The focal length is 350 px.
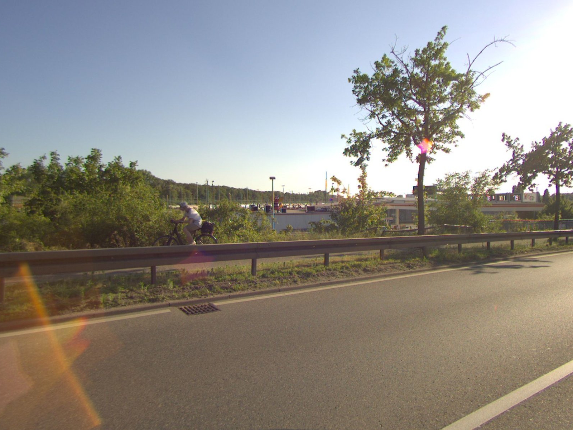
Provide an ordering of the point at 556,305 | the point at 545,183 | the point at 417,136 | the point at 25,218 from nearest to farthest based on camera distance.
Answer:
the point at 556,305, the point at 25,218, the point at 417,136, the point at 545,183

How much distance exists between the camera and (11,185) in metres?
10.6

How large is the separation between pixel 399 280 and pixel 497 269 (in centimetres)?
362

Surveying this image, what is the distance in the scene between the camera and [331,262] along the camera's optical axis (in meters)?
9.07

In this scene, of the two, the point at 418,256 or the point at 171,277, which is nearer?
the point at 171,277

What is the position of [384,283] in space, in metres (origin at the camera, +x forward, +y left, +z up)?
(7.26, -2.02, -1.36)

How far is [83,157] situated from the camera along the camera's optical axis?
12903 mm

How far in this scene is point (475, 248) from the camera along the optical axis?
12849 mm

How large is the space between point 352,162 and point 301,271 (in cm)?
536

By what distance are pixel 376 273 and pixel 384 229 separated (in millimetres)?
8313

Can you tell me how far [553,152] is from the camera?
60.3 ft

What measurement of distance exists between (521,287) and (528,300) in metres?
1.22

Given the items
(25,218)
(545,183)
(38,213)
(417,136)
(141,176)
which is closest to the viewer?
(25,218)

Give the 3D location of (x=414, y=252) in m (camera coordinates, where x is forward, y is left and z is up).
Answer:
(10.90, -3.97, -1.11)

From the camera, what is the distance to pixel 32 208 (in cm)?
1113

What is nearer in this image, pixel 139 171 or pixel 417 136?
pixel 417 136

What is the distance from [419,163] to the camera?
37.5 ft

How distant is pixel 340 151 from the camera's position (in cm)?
1235

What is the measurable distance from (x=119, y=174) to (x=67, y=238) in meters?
3.73

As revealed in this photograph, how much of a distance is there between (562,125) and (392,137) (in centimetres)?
1300

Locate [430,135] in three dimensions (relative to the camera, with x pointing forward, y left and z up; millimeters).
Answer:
(11395, -4672, 2460)

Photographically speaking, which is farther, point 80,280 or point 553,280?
point 553,280

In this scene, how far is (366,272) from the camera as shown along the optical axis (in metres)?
8.03
